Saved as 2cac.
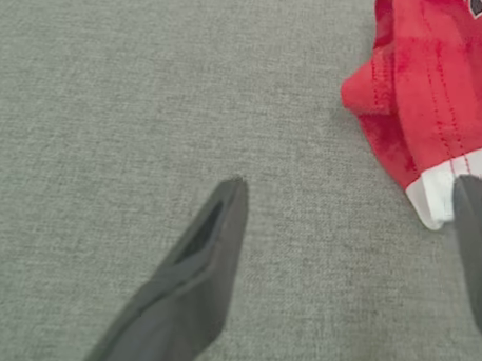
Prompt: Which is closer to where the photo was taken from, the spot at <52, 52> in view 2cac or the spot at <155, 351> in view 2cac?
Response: spot at <155, 351> in view 2cac

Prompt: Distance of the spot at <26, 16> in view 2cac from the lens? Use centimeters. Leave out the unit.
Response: 26.0

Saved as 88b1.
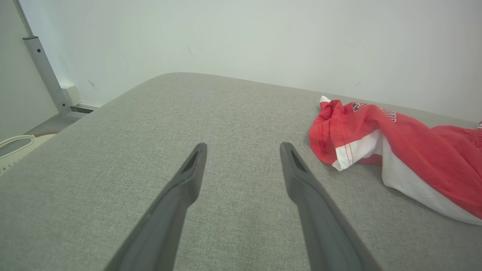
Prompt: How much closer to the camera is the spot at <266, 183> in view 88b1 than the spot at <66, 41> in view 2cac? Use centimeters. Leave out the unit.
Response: 3.2

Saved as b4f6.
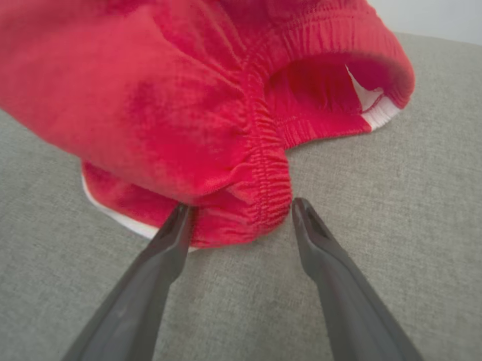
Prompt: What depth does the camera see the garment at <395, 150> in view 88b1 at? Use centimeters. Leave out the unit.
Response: 20.4

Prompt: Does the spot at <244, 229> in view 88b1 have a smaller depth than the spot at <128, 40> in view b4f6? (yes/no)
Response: no

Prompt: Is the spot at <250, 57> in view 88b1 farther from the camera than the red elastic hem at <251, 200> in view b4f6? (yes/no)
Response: yes

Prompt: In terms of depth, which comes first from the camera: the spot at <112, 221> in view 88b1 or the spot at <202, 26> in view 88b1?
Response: spot at <112, 221> in view 88b1

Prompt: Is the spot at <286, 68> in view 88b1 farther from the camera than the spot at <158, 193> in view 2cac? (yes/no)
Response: yes

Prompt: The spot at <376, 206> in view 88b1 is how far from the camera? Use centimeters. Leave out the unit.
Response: 20.0

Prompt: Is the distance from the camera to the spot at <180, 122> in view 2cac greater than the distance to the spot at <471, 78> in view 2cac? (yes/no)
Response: yes

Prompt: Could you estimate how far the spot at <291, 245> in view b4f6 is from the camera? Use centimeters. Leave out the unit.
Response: 11.2

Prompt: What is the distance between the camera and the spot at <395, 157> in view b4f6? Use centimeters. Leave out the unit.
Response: 13.9

